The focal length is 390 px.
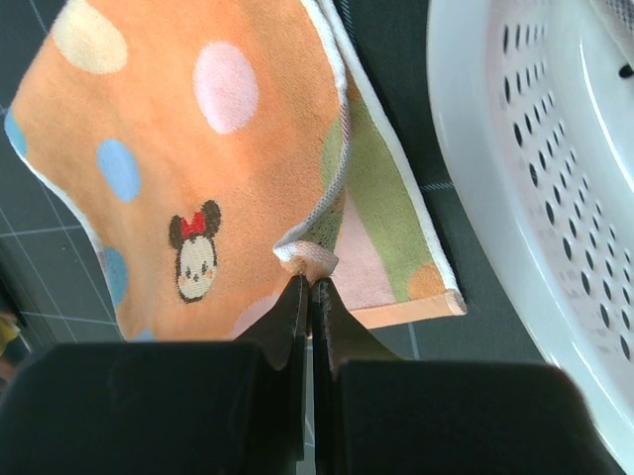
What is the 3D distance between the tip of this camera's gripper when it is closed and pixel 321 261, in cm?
1.5

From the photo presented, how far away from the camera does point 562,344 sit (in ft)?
0.323

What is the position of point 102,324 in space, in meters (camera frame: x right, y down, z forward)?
(-0.231, 0.093, 0.412)

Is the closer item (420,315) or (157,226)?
(420,315)

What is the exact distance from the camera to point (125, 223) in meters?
0.286

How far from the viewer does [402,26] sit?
161mm

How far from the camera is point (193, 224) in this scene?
0.811 ft

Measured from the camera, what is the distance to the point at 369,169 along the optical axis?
193 mm

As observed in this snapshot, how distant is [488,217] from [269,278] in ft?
0.499

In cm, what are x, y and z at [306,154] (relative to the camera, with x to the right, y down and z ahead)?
(-0.6, -4.3, 20.1)

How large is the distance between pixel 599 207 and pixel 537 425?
145mm

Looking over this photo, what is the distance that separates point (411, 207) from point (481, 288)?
55 mm

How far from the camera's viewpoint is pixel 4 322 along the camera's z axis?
1.605 feet

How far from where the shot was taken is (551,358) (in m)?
0.101

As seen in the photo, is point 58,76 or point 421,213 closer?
point 421,213

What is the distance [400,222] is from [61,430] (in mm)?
181

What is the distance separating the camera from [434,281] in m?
0.205

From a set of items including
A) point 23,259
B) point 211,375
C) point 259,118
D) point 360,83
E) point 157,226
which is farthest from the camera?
point 23,259

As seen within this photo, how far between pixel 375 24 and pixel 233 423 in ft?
0.569

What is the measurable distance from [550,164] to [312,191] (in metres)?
0.116

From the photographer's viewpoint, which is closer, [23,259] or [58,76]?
[58,76]

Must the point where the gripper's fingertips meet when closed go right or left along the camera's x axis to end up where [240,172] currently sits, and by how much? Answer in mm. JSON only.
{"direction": "left", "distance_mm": 42}

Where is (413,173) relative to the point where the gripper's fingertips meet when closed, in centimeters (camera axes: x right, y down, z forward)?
(4.8, -4.8, 3.7)

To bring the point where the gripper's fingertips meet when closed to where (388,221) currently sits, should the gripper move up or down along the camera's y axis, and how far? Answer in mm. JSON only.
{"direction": "up", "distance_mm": 26}

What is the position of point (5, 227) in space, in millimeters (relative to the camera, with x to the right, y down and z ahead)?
(-340, -11, 417)

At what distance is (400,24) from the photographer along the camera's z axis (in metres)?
0.161

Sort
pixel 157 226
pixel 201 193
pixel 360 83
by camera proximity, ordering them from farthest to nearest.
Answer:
pixel 157 226, pixel 201 193, pixel 360 83
